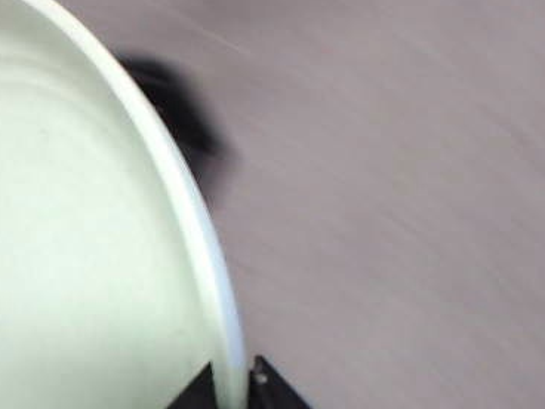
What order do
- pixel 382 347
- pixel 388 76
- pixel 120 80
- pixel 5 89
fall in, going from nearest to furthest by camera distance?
1. pixel 120 80
2. pixel 5 89
3. pixel 382 347
4. pixel 388 76

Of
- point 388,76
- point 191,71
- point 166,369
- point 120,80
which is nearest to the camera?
point 120,80

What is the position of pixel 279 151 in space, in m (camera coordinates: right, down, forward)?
(0.004, -0.031, 0.404)

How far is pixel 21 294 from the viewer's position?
0.172 metres

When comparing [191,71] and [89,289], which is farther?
[191,71]

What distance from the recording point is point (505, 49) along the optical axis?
393 millimetres

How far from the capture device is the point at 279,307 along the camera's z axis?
0.348 m

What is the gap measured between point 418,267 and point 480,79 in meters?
0.121

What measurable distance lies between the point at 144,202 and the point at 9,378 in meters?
0.067

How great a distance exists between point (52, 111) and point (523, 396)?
0.749 feet

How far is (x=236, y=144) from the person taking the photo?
418 mm

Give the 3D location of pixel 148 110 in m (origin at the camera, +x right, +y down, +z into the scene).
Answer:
(-0.022, -0.017, 0.120)

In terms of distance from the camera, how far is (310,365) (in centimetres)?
32.5

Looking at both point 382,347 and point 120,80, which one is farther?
point 382,347

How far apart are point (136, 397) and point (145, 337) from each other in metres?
0.014

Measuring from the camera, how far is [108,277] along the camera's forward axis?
15.5cm

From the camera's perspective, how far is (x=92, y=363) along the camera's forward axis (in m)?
0.158

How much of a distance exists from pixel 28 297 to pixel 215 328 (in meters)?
0.081

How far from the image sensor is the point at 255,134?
0.418m

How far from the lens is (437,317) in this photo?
0.320 m

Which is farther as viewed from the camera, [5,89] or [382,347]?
[382,347]

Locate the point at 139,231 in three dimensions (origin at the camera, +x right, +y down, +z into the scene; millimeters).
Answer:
(-30, 6, 150)

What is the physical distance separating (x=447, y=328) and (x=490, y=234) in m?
0.053
